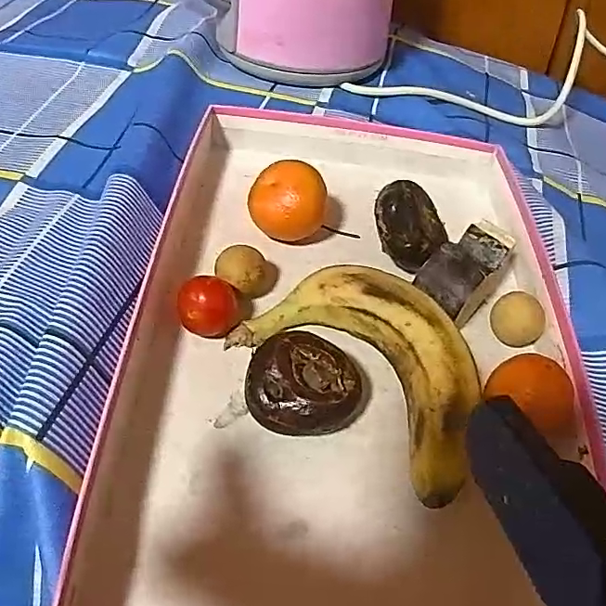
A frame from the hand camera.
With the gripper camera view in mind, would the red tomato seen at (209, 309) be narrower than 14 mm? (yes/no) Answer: no
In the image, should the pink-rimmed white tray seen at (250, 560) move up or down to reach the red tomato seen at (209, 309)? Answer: up
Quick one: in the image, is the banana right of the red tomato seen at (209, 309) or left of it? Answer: right
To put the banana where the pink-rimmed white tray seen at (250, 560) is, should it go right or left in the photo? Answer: left
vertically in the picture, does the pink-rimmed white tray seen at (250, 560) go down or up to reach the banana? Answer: up
